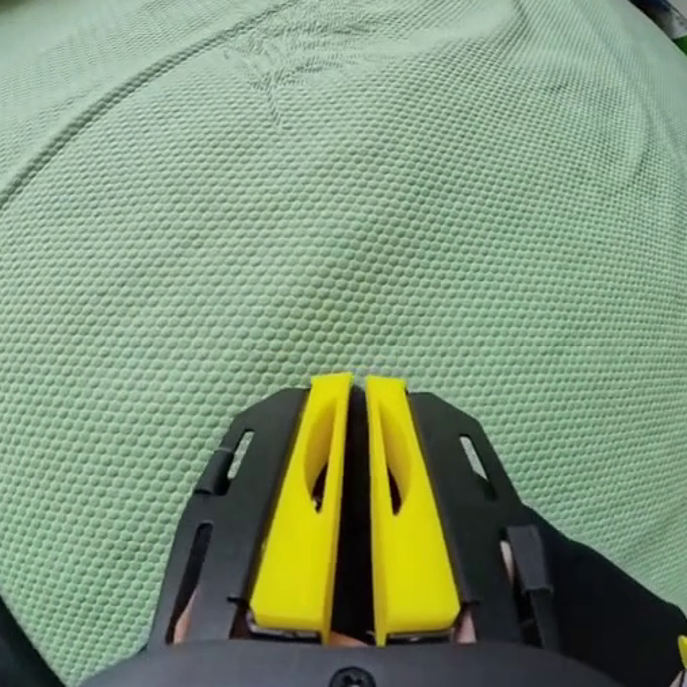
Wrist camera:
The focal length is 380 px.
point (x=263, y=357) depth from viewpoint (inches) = 9
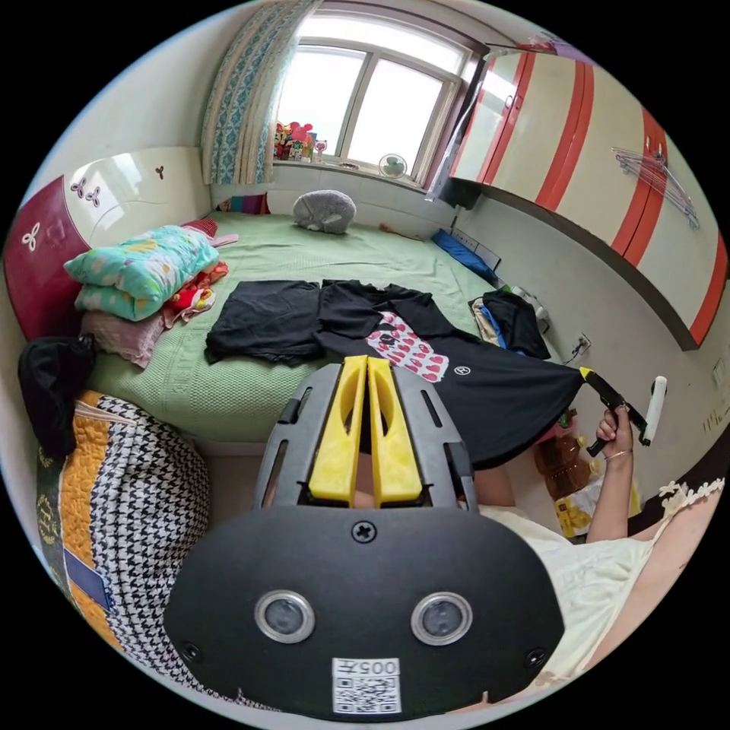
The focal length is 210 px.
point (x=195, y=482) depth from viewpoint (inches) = 21
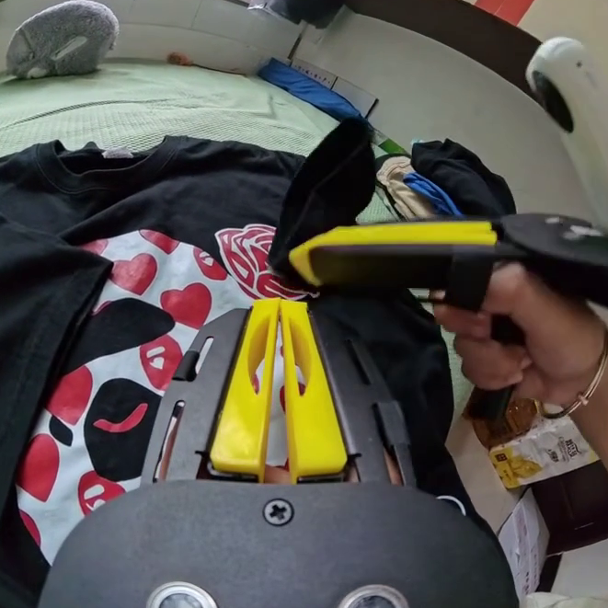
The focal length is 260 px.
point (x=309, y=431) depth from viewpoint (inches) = 3
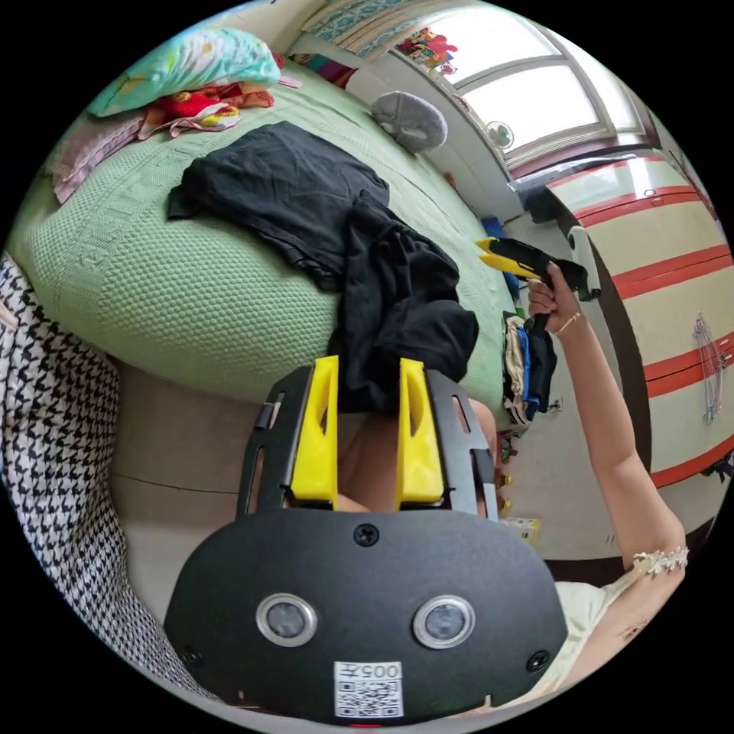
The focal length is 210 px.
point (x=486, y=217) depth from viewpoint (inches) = 64
